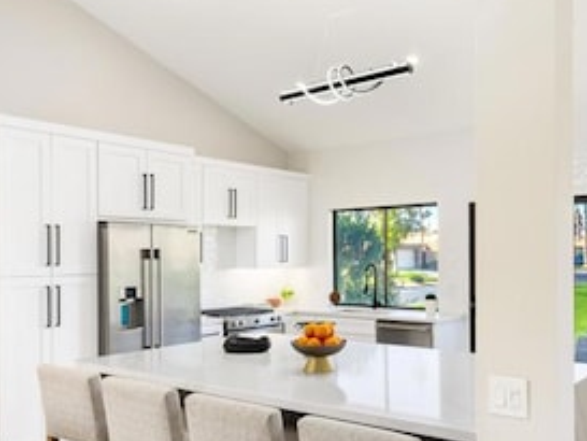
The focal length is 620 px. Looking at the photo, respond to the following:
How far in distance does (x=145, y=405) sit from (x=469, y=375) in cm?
147

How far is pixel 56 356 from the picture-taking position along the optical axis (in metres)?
4.85

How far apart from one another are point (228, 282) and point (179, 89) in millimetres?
2195

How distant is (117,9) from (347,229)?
11.2 feet

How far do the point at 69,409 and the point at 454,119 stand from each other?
181 inches

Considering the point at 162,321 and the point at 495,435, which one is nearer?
the point at 495,435

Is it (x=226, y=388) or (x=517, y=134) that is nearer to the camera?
(x=517, y=134)

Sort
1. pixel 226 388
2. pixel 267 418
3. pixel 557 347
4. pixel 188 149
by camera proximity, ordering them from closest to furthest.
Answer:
pixel 557 347 → pixel 267 418 → pixel 226 388 → pixel 188 149

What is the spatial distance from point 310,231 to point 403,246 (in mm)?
1259

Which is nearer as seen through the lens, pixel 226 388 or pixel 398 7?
pixel 226 388

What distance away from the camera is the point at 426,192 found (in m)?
6.59

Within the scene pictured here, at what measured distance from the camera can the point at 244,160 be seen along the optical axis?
731 cm

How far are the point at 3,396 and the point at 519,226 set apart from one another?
4.06 m

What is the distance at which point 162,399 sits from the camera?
2619 mm

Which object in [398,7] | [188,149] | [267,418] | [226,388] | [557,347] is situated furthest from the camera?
[188,149]

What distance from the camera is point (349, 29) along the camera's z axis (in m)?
5.26

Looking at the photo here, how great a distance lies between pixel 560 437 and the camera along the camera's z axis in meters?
1.75

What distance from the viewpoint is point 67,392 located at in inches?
120

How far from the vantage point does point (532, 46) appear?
1.86 m

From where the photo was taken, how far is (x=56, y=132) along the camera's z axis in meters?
4.96

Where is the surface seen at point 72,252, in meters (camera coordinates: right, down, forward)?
(-1.75, 0.27, 4.99)

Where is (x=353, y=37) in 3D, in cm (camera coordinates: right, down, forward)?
(53, -155, 535)

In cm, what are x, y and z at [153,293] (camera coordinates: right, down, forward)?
(-119, 64, 535)
